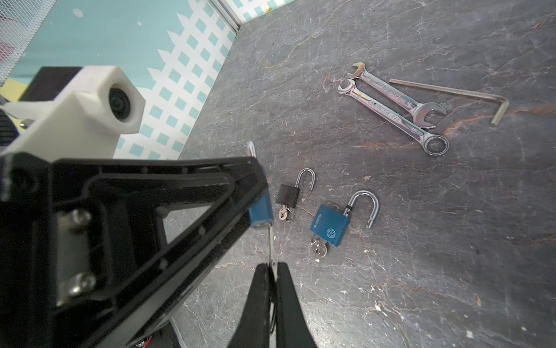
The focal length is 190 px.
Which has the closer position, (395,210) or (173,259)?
(173,259)

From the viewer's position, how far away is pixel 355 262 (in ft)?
0.705

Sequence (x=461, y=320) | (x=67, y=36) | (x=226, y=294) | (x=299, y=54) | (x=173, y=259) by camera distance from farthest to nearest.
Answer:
(x=67, y=36) > (x=299, y=54) > (x=226, y=294) > (x=461, y=320) > (x=173, y=259)

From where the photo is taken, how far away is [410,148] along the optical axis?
22.0 cm

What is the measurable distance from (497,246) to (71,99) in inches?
12.24

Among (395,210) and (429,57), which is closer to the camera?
(395,210)

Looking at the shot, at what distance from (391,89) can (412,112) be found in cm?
4.4

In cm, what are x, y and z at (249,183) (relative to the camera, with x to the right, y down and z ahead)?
(-1.0, 0.7, 8.4)

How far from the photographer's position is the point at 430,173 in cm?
20.2

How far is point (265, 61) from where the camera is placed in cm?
47.3

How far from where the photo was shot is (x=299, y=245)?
0.260 meters

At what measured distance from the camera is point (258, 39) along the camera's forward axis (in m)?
0.538

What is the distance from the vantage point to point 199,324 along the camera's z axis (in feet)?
1.030

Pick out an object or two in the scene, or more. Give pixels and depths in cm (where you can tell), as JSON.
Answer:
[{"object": "open blue padlock", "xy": [329, 224], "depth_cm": 23.2}, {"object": "key", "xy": [271, 244]}]

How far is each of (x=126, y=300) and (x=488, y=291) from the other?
24.1 centimetres

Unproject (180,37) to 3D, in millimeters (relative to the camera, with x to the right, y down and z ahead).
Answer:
(-286, -373, 600)

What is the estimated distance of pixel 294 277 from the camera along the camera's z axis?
0.249 m

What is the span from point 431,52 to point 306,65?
7.72 inches
